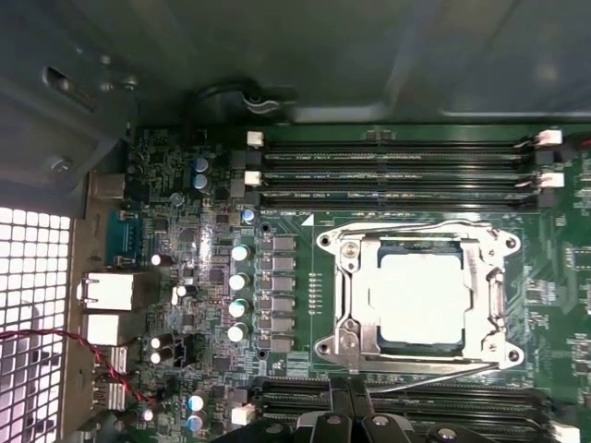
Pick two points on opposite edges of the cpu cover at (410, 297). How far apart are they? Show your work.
Actual span: about 8.5 cm
Endpoints: (335, 300), (503, 295)
Apparent span = sqrt((503 - 335)^2 + (300 - 295)^2) = 168 px
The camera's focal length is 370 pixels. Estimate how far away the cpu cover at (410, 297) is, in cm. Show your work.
Distance from the camera = focal length * actual span / apparent span = 370 * 8.5 / 168 = 18.7 cm
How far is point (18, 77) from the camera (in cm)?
10.5
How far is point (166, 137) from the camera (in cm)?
19.7
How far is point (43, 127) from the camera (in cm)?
11.9
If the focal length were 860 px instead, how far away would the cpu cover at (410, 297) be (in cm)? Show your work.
Distance from the camera = focal length * actual span / apparent span = 860 * 8.5 / 168 = 43.5 cm
